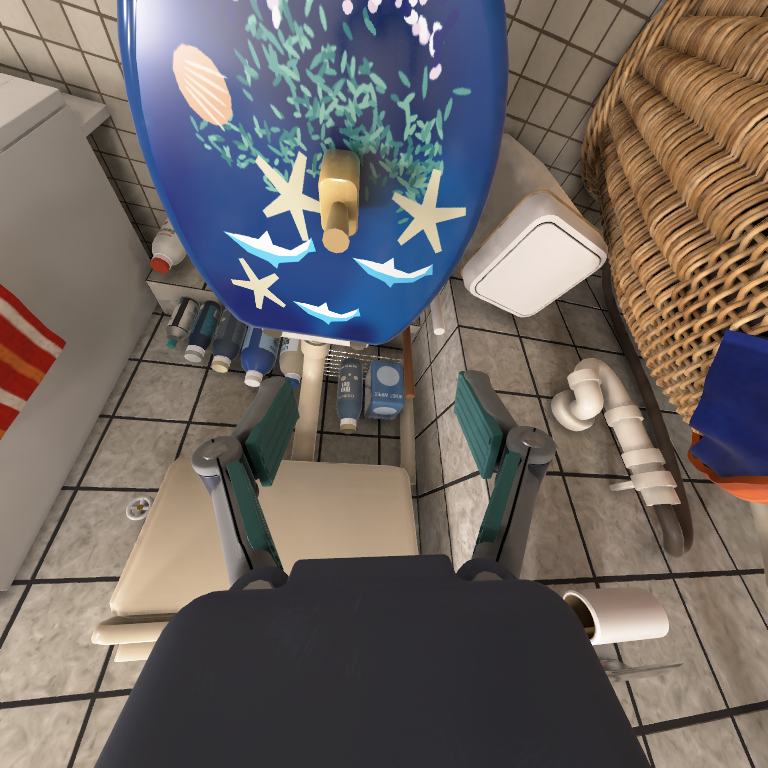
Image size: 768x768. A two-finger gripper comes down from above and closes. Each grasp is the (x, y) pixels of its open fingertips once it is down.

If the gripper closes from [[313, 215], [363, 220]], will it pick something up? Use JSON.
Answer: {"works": true}

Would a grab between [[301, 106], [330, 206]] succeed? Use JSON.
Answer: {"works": false, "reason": "finger_hits_object"}

